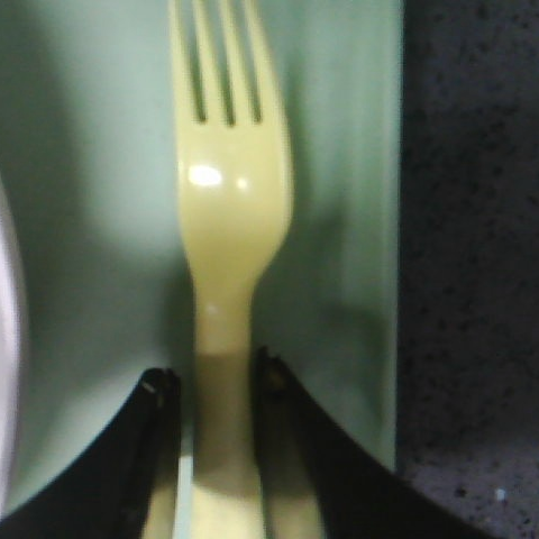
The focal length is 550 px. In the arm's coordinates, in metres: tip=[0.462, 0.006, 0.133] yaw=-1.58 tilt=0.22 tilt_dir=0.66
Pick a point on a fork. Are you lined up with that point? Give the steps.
Fork: at (225, 191)
Spot straight below the gripper: (219, 408)
Gap right in the picture ≈ 0.002 m
Gap up in the picture ≈ 0.045 m
Picture right, in the arm's axes = (cos(yaw), sin(yaw)) = (cos(-1.58), sin(-1.58)) = (-0.009, -1.000)
Picture up, in the arm's axes = (-sin(yaw), cos(yaw)) = (1.000, -0.009)
Move = gap right × picture right + gap up × picture up = 0.002 × (-0.009, -1.000) + 0.045 × (1.000, -0.009) = (0.045, -0.002) m
Target = tip + move = (0.462, 0.006) + (0.045, -0.002) = (0.507, 0.004) m
Length of the move = √(0.045² + (-0.002)²) = 0.045 m
Lined up (within 0.02 m)? 0.045 ≥ 0.02, so no
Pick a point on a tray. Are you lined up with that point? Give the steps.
Tray: at (108, 225)
Spot straight below the gripper: (219, 408)
Gap right in the picture ≈ -0.026 m
Gap up in the picture ≈ 0.038 m
Picture right, in the arm's axes = (cos(yaw), sin(yaw)) = (cos(-1.58), sin(-1.58)) = (-0.009, -1.000)
Picture up, in the arm's axes = (-sin(yaw), cos(yaw)) = (1.000, -0.009)
Move = gap right × picture right + gap up × picture up = -0.026 × (-0.009, -1.000) + 0.038 × (1.000, -0.009) = (0.038, 0.026) m
Target = tip + move = (0.462, 0.006) + (0.038, 0.026) = (0.500, 0.032) m
Length of the move = √(0.038² + 0.026²) = 0.046 m
Lined up (within 0.02 m)? 0.046 ≥ 0.02, so no
